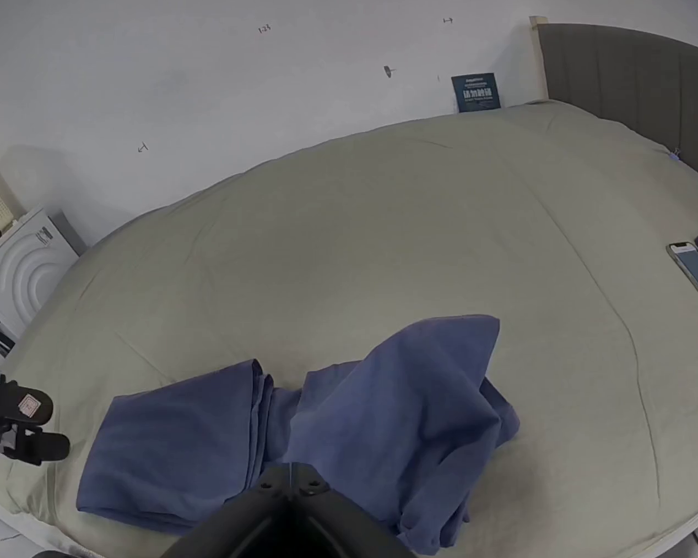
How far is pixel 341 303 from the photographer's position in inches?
13.84

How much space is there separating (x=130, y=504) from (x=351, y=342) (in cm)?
26.7

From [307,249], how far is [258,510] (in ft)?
1.357

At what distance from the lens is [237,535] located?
5.3cm

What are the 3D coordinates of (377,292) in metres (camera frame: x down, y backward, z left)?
(0.015, -0.352, -0.032)

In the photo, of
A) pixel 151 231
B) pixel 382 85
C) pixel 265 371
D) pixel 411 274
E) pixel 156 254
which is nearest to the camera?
pixel 265 371

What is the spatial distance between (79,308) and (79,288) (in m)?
0.184

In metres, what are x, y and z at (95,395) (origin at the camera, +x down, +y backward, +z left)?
(0.162, -0.332, 0.372)

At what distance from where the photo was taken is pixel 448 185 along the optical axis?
0.517 metres

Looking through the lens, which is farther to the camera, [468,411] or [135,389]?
[135,389]

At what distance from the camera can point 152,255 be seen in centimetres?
67.3

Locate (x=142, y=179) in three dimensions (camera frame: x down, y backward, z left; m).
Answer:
(-0.476, -1.130, 0.862)

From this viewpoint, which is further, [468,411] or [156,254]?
[156,254]

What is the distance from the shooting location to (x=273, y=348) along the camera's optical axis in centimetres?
32.0

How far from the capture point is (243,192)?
31.87 inches

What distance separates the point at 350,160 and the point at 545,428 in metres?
0.703

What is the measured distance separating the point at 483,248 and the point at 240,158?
105.4 centimetres

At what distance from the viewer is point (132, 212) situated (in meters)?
1.214

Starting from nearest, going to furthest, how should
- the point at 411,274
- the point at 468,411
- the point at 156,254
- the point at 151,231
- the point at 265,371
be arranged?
1. the point at 468,411
2. the point at 265,371
3. the point at 411,274
4. the point at 156,254
5. the point at 151,231

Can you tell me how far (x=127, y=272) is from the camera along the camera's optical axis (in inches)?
25.57

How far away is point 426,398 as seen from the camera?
183 millimetres

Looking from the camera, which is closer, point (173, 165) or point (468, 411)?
point (468, 411)

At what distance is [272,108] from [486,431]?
3.868 feet
